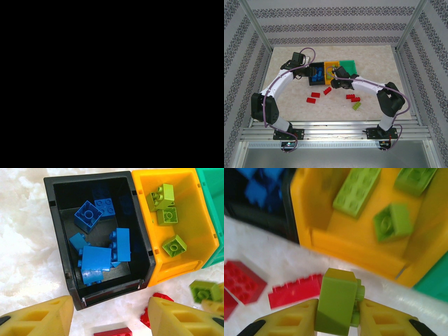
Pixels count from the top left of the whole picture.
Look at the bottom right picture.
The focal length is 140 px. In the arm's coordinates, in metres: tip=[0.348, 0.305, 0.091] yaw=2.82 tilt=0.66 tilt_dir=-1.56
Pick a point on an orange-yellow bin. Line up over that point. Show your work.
Orange-yellow bin: pixel (329, 239)
Going straight down, the gripper lands at: (337, 305)
Error right in the image ≈ -0.015 m
Error up in the image ≈ 0.055 m
Image right, in the arm's axes = (cos(yaw), sin(yaw)) = (cos(2.82), sin(2.82)) = (-0.949, 0.316)
Image up, in the arm's axes = (-sin(yaw), cos(yaw)) = (-0.316, -0.949)
Move = error right × image right + error up × image up = -0.015 × (-0.949, 0.316) + 0.055 × (-0.316, -0.949) = (-0.003, -0.057) m
New position = tip + move = (0.348, 0.305) + (-0.003, -0.057) = (0.345, 0.248) m
Distance to move = √((-0.003)² + (-0.057)²) = 0.057 m
Already lined up (within 0.02 m)? 0.057 ≥ 0.02, so no
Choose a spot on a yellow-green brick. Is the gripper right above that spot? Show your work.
Yellow-green brick: pixel (336, 303)
Going straight down, the gripper lands at: (337, 305)
Error right in the image ≈ 0.004 m
Error up in the image ≈ 0.006 m
Image right, in the arm's axes = (cos(yaw), sin(yaw)) = (cos(2.82), sin(2.82)) = (-0.949, 0.316)
Image up, in the arm's axes = (-sin(yaw), cos(yaw)) = (-0.316, -0.949)
Move = error right × image right + error up × image up = 0.004 × (-0.949, 0.316) + 0.006 × (-0.316, -0.949) = (-0.006, -0.004) m
New position = tip + move = (0.348, 0.305) + (-0.006, -0.004) = (0.342, 0.301) m
Distance to move = √((-0.006)² + (-0.004)²) = 0.007 m
Lined up (within 0.02 m)? 0.007 < 0.02, so yes
